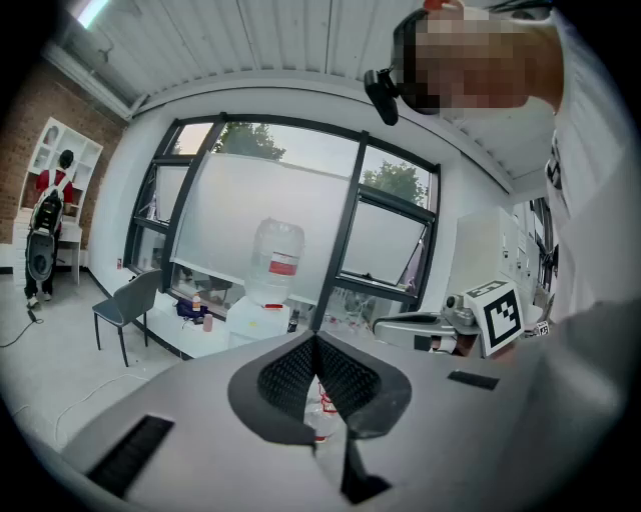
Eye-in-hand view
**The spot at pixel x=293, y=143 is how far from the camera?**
I'd estimate 1.39 m.

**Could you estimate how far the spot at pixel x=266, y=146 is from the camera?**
Maybe 1.39 m.

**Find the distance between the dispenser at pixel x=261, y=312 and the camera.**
Roughly 0.72 m from the viewpoint.

